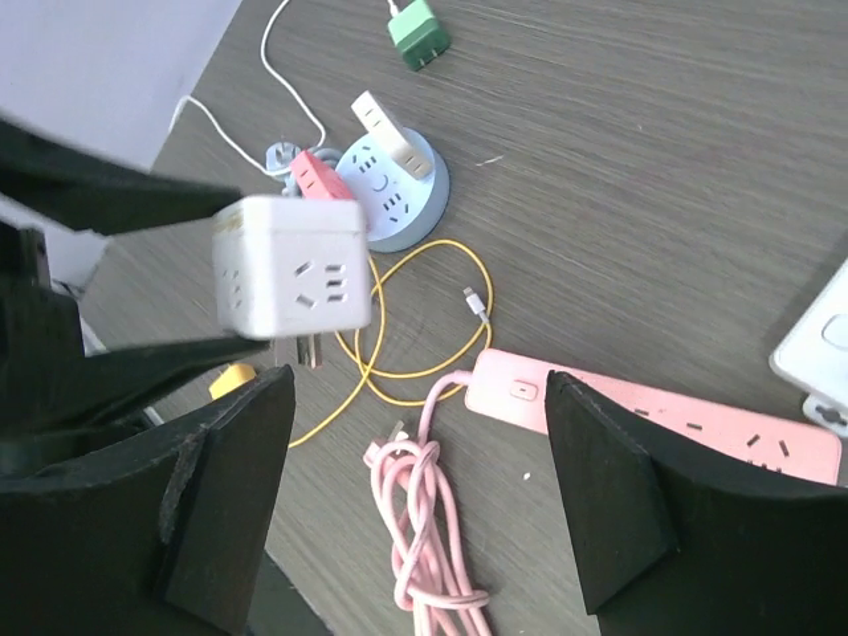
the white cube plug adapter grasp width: 6.7 centimeters
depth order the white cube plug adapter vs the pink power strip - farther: the pink power strip
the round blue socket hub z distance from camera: 41.6 centimeters
